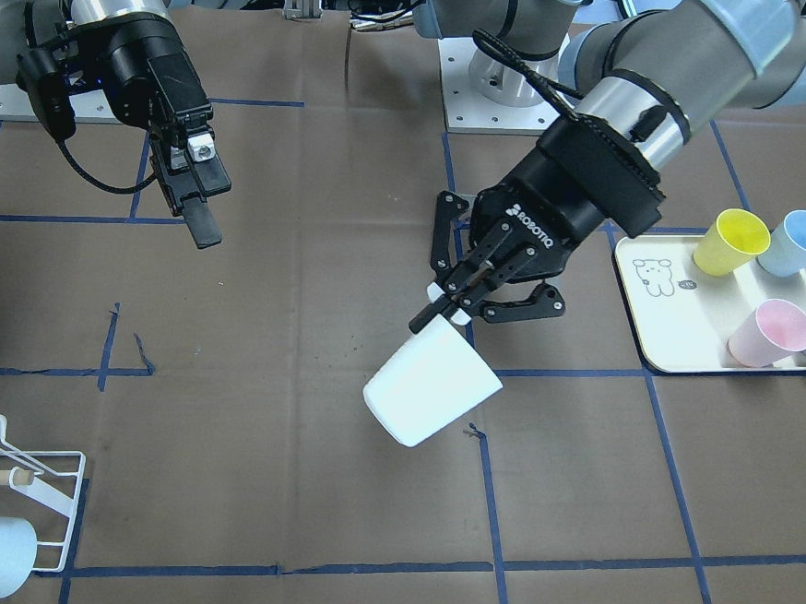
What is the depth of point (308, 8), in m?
1.168
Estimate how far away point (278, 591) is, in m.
0.720
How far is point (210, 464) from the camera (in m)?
0.790
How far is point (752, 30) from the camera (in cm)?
40.0
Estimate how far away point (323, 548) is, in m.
0.745
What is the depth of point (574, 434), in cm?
83.1
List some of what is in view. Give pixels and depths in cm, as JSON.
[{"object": "pink cup", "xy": [778, 329], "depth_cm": 87.3}, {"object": "yellow cup", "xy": [735, 238], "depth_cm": 93.7}, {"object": "cream plastic tray", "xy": [684, 318], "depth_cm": 92.0}]
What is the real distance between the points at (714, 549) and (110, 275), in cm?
85.5
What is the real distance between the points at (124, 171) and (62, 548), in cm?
55.0
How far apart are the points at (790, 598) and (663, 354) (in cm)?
31.2
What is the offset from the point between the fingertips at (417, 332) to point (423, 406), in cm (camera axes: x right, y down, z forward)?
0.1, 5.0, -2.9
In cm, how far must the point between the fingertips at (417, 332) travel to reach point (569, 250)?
12.5
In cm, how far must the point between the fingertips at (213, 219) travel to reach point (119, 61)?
14.1
